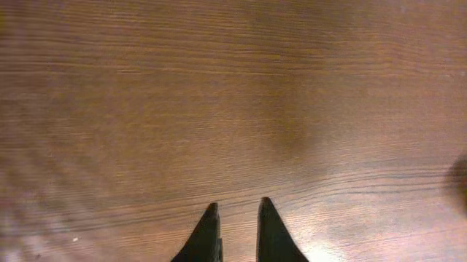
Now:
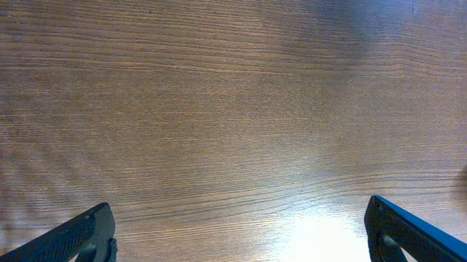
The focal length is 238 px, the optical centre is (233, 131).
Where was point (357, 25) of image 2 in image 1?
[346, 24]
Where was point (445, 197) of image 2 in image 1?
[436, 193]
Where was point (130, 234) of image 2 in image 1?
[123, 238]
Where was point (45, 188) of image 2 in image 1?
[35, 194]
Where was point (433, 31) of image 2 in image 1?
[420, 30]
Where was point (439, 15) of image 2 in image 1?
[426, 14]
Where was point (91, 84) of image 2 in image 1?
[80, 88]
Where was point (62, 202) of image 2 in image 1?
[53, 208]
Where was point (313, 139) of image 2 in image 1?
[304, 138]
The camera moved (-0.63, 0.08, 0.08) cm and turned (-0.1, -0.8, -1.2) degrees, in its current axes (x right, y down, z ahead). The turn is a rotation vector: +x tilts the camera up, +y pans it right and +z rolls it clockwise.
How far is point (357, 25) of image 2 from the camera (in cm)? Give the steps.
Same point in image 1: (346, 24)
Lens distortion: small
Without the rotation = (346, 24) rotated by (0.1, 0.8, 1.2) degrees = (352, 25)
Disparity in x = 352 - 357 = -5 px, too small to triangulate
Depth by eye ~ 29.3 cm
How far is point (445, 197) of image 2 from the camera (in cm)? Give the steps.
Same point in image 1: (436, 193)
Lens distortion: small
Without the rotation = (436, 193) rotated by (0.1, 0.8, 1.2) degrees = (440, 198)
Disparity in x = 440 - 445 = -5 px, too small to triangulate
Depth by eye ~ 34.6 cm
